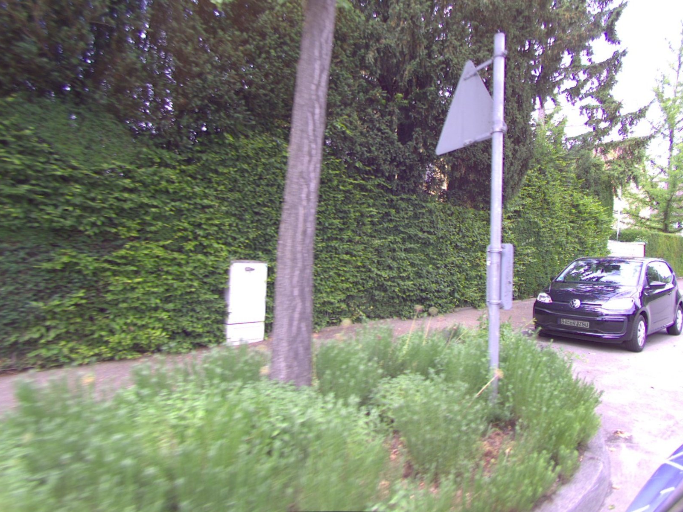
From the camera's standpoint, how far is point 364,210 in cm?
736

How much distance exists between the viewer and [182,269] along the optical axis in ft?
17.7

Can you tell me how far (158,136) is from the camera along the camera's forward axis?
206 inches

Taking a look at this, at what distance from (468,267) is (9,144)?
8.34 metres

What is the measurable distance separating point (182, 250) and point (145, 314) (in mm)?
869

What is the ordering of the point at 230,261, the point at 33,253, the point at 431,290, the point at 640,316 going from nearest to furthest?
the point at 33,253 → the point at 230,261 → the point at 640,316 → the point at 431,290

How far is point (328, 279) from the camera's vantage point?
278 inches

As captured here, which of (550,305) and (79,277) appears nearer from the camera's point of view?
(79,277)

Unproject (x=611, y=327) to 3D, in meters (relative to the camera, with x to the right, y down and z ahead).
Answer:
(4.15, 1.06, 6.58)

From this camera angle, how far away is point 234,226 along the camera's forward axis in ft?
19.1

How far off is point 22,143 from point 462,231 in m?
7.73

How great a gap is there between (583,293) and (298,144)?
6011 millimetres

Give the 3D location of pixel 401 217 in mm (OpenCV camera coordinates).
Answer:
(1138, -696, 8032)

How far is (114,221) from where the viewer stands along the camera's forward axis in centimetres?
483

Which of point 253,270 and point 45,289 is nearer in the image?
point 45,289

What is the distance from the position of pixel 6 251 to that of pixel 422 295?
21.9ft

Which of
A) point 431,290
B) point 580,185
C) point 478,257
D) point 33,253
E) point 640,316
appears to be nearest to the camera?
point 33,253

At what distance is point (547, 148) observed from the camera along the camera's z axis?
1281cm

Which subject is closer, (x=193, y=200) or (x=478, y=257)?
(x=193, y=200)

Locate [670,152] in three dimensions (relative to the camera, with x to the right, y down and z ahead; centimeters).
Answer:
(2045, -617, 2646)

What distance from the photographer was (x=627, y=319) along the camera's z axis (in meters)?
6.48

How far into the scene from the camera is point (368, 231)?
756cm

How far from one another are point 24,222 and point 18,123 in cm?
94
